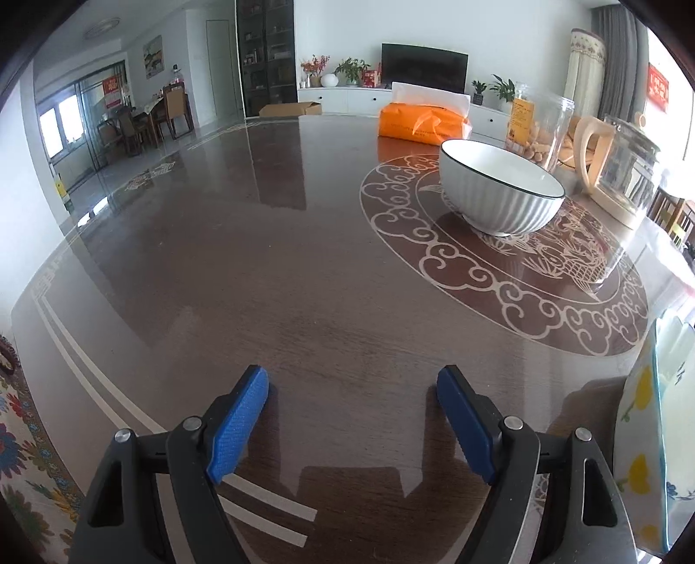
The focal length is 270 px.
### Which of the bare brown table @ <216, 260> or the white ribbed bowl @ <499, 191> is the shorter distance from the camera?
white ribbed bowl

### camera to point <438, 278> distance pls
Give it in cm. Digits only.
16.7

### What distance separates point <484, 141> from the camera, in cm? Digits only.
42.8

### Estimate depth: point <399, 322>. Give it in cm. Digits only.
14.4

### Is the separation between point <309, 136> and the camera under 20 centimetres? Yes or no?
no

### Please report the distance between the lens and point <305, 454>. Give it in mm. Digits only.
99

